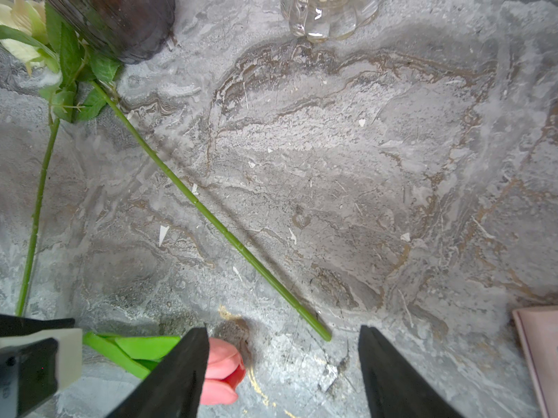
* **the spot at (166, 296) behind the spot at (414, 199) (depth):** 0.05 meters
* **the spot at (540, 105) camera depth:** 0.15 meters
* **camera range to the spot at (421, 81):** 0.17 meters
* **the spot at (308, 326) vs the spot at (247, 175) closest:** The spot at (308, 326)
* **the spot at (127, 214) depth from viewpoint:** 0.24 meters
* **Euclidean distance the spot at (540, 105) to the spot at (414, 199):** 0.10 meters
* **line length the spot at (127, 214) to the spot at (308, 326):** 0.20 meters
